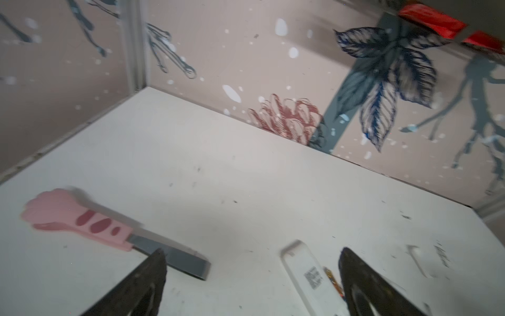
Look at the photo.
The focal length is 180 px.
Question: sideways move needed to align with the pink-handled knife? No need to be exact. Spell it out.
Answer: Left by ten inches

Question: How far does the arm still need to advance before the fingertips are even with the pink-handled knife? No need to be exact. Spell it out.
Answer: Four inches

